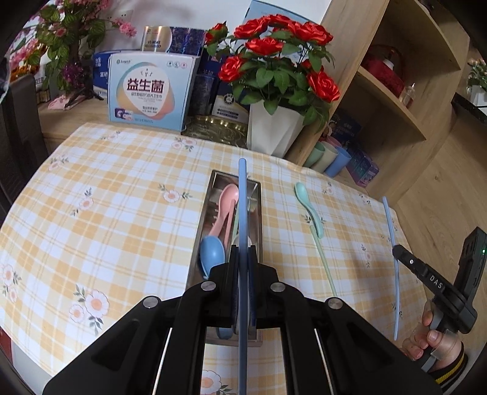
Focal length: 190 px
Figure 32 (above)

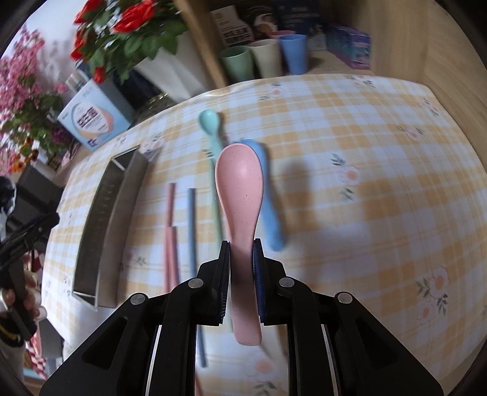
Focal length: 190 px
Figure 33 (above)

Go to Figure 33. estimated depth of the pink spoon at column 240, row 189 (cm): 12.8
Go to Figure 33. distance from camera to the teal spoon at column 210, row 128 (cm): 30.0
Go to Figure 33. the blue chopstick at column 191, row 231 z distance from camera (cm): 22.5
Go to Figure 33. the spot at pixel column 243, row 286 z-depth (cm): 10.1
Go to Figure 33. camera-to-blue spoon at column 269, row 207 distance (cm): 19.1
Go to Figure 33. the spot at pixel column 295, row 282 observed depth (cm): 7.3
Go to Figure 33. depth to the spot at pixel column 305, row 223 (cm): 19.0
